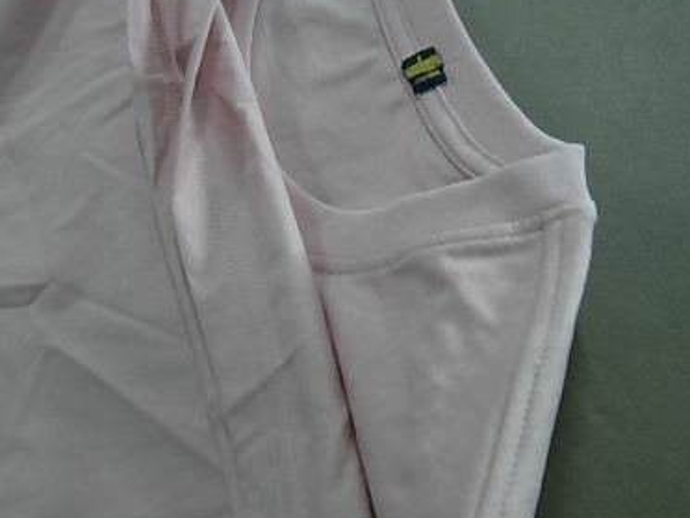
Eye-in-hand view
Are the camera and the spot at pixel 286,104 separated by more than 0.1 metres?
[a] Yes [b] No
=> a
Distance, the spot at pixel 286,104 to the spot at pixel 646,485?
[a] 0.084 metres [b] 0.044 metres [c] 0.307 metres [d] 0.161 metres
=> d
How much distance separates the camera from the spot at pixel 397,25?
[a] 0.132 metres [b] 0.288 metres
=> b
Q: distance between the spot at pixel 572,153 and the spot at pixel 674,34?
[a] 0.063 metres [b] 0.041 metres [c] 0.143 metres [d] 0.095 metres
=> a
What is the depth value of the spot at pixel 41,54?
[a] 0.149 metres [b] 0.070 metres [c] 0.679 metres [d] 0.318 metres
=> d
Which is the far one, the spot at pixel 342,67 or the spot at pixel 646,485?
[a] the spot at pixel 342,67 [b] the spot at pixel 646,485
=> a
